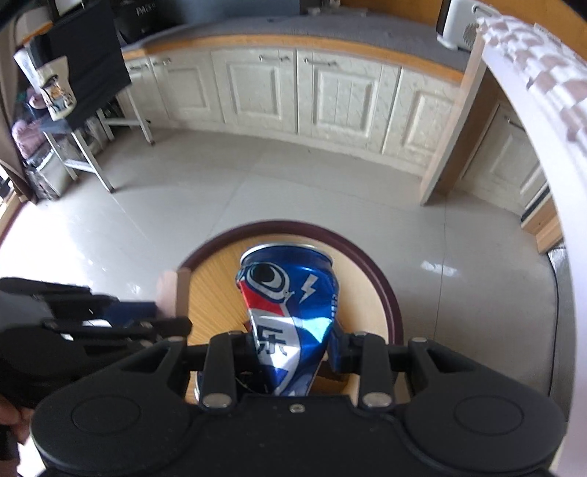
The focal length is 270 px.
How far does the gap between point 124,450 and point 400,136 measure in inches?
41.34

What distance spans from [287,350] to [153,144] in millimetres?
1424

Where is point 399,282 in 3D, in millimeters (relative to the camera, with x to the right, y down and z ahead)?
(304, 85, 798)

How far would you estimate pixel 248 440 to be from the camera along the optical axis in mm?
45

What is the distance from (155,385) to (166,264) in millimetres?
883

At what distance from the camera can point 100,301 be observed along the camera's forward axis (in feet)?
0.493

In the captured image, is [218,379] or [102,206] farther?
[102,206]

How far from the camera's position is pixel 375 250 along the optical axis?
85.3 centimetres

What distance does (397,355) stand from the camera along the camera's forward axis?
0.088 metres

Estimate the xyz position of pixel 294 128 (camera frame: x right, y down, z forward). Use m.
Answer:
(-0.024, -0.511, 1.028)

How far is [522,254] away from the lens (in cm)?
83.3

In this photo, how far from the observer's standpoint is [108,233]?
2.982ft

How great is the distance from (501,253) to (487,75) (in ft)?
2.160

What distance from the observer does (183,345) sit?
0.087 m

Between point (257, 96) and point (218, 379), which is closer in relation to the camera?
point (218, 379)

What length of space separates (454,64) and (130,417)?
935 millimetres

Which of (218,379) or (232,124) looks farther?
(232,124)

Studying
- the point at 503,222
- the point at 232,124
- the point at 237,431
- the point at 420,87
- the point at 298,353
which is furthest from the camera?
the point at 232,124

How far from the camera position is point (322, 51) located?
0.691 m

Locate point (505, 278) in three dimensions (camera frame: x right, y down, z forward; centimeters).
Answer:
(75.1, 8.5, 78.9)

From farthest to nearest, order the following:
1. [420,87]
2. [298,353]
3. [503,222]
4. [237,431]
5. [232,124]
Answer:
[232,124], [503,222], [420,87], [298,353], [237,431]

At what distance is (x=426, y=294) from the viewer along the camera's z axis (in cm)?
77.6

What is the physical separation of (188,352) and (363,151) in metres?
1.064
